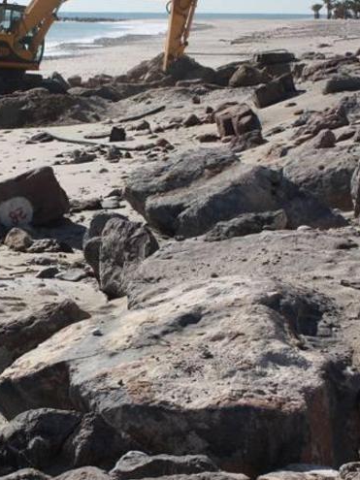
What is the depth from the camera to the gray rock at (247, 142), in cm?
1103.1
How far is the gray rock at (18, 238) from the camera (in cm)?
769.5
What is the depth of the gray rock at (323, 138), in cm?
885.9
